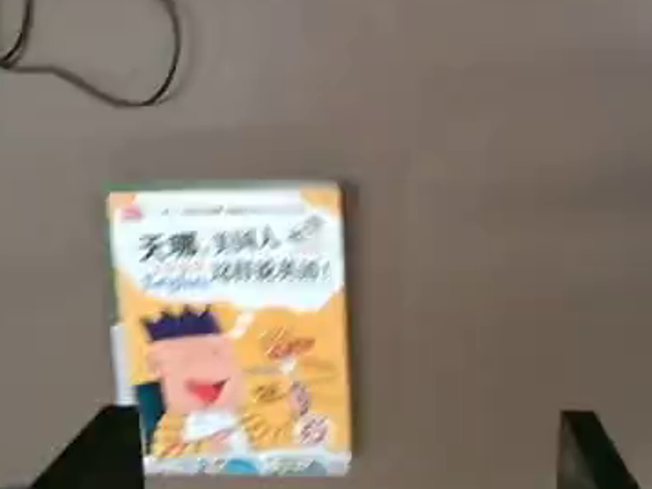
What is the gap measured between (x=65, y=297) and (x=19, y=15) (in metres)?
0.23

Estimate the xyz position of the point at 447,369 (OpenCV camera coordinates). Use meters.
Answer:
(0.102, 0.103, 0.591)

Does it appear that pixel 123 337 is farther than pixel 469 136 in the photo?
Yes

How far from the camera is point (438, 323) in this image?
0.58m

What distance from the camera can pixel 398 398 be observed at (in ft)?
1.98

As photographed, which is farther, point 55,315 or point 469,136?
point 55,315

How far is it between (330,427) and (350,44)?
0.998 ft

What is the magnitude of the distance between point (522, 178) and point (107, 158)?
1.076 feet

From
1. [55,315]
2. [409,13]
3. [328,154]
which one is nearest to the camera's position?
[409,13]

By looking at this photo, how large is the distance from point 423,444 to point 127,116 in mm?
363

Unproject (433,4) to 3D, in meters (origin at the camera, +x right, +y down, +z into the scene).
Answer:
(0.080, -0.180, 0.517)

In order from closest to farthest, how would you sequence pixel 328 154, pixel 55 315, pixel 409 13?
pixel 409 13, pixel 328 154, pixel 55 315

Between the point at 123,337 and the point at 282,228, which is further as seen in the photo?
the point at 123,337

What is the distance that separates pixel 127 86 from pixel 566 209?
0.36 metres

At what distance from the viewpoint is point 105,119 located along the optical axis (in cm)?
56.7

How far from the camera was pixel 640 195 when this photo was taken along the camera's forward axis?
537mm

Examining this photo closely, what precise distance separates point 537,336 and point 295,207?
0.736 ft

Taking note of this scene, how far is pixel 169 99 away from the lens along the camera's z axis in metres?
0.56

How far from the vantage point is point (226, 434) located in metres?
0.60

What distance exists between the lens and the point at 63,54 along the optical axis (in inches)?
21.92

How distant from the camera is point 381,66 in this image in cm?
53.3

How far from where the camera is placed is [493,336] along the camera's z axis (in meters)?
0.58

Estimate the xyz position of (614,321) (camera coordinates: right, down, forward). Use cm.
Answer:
(23.5, 6.3, 56.6)
